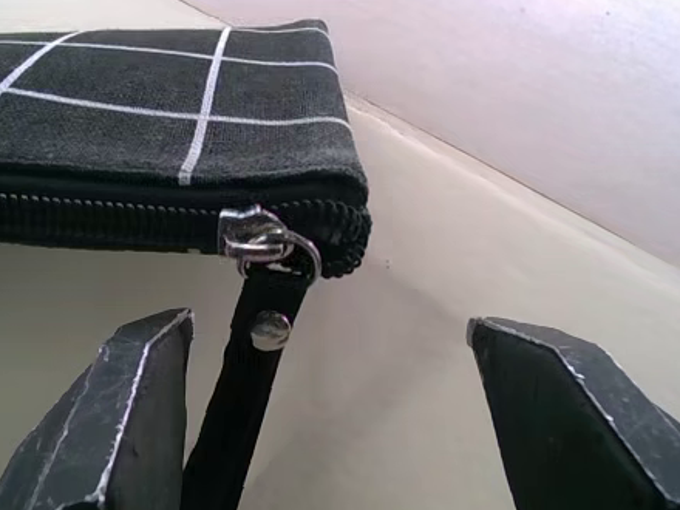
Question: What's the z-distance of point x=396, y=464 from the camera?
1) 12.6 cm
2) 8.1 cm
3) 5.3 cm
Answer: 1

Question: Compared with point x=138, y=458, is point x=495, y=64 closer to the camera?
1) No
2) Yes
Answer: 1

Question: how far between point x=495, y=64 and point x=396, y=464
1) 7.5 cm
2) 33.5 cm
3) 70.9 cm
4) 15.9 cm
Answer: 4

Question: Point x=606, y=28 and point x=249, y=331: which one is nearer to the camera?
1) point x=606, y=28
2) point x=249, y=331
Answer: 2

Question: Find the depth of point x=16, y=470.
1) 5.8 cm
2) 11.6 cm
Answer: 1

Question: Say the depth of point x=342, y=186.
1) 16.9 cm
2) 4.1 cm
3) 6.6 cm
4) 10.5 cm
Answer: 4

